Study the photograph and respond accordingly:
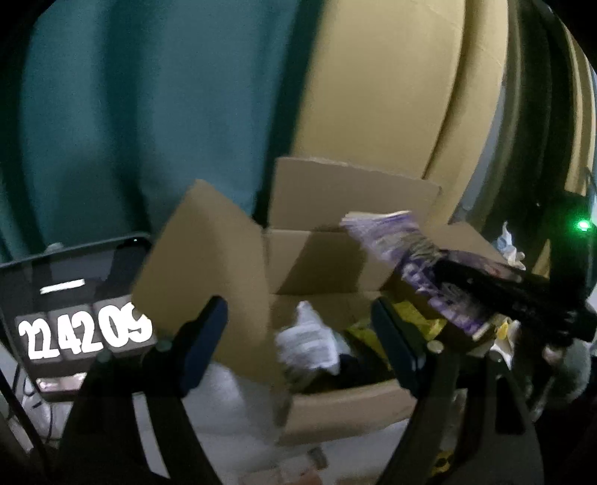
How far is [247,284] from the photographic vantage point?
19.6 cm

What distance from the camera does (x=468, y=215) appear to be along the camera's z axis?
3.206 ft

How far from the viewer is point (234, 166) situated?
0.26 meters

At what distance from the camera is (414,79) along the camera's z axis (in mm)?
200

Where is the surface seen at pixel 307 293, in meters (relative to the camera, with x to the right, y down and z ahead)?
(0.018, 0.094, 0.400)

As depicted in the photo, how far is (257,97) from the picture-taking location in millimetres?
235

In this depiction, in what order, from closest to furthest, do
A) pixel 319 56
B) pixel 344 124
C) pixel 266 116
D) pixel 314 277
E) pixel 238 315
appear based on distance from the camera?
pixel 238 315 < pixel 319 56 < pixel 344 124 < pixel 266 116 < pixel 314 277

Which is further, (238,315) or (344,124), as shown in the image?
(344,124)

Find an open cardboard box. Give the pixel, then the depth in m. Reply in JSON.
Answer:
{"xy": [336, 407], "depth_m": 0.133}

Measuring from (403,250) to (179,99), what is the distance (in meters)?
0.26

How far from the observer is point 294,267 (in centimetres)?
36.1

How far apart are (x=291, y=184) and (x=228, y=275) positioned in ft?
0.48

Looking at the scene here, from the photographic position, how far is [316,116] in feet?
0.77

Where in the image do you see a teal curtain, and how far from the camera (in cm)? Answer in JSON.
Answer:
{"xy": [149, 112], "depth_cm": 15.9}

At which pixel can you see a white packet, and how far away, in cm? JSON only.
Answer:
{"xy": [310, 340], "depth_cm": 23.3}

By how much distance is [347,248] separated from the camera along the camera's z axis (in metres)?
0.36

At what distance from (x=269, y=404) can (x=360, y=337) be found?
0.16 m

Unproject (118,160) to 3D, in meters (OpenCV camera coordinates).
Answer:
(-0.194, -0.087, 0.180)

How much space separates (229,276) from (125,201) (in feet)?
0.53

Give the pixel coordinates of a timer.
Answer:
(75,291)

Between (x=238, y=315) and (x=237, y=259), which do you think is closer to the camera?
(x=238, y=315)
